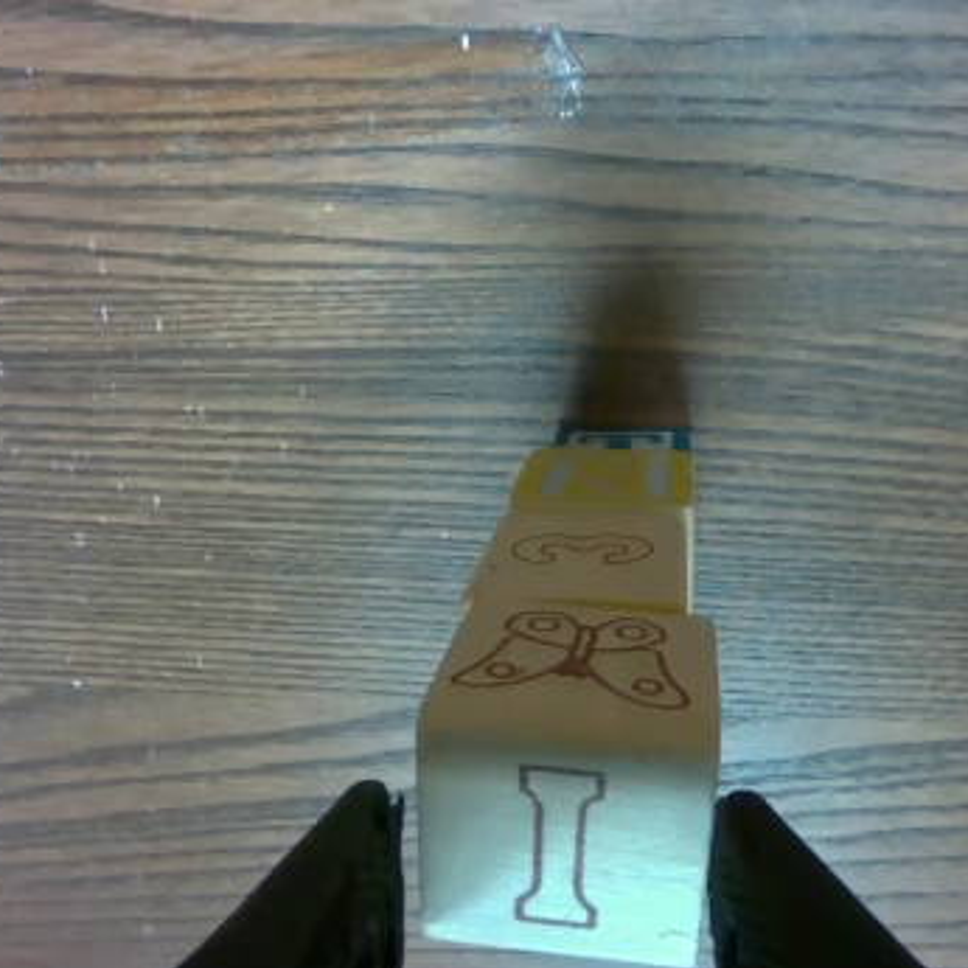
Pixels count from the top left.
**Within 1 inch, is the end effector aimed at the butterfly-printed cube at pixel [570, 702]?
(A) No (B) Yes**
B

